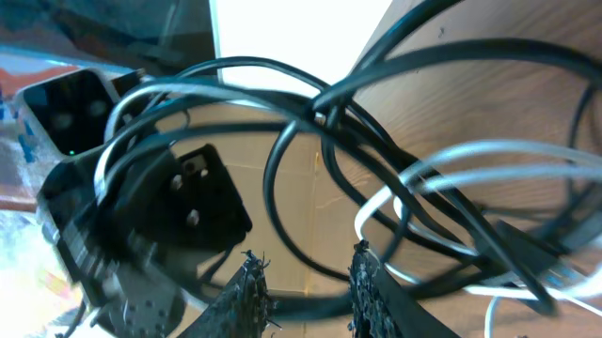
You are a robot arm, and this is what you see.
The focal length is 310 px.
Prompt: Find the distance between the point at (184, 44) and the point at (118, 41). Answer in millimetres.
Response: about 220 mm

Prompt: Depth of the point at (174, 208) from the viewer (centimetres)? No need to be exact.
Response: about 17 cm

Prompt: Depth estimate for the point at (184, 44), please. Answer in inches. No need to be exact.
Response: about 39 in

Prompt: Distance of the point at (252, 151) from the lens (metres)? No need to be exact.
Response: about 1.04 m

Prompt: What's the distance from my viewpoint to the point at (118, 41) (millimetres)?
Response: about 983 mm

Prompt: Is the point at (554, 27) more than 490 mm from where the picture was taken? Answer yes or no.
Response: no

